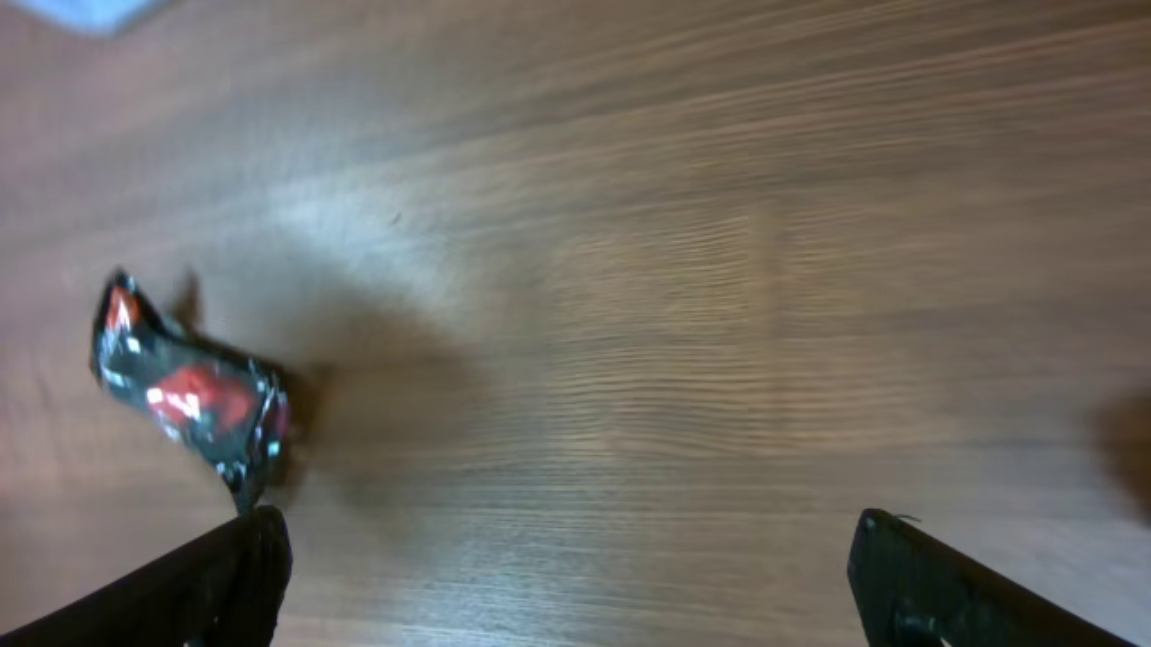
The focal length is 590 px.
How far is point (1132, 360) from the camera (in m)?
0.200
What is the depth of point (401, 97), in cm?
27.4
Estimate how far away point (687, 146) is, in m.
0.238
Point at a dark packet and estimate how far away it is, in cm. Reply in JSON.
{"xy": [209, 392], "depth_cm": 30.3}
